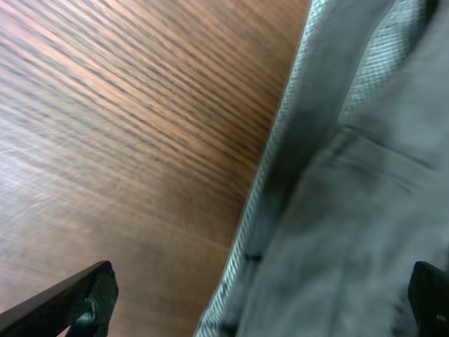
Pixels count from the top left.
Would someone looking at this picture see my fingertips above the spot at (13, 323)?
Yes.

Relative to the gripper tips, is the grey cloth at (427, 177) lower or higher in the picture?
In the picture, the grey cloth at (427, 177) appears higher than the gripper tips.

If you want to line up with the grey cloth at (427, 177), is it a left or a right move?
With respect to the fingers, the grey cloth at (427, 177) is located on the right.

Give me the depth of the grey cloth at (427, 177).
The image puts the grey cloth at (427, 177) at a depth of 153 mm.

